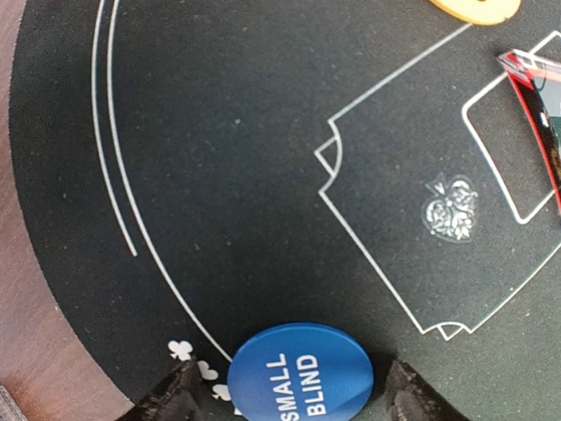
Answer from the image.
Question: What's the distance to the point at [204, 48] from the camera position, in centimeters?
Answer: around 7.9 centimeters

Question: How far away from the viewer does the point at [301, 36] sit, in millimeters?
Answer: around 77 millimeters

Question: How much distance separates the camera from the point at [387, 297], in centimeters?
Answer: around 8.6 centimeters

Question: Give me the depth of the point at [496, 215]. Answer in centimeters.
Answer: around 8.1 centimeters

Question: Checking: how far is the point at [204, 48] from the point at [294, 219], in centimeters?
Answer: around 5.6 centimeters

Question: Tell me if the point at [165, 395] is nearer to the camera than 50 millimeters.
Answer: nope

